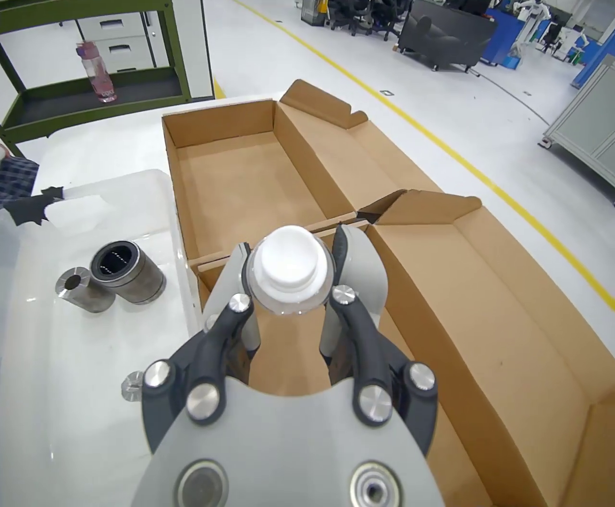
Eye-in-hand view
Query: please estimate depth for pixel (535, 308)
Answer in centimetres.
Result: 31.3 centimetres.
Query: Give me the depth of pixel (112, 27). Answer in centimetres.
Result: 124.7 centimetres.
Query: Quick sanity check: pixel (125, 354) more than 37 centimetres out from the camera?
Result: No.
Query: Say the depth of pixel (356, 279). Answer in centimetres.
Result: 10.4 centimetres.
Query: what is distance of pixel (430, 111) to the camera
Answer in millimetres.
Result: 2085 millimetres.
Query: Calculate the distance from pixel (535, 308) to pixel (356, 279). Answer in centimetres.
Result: 39.3 centimetres.
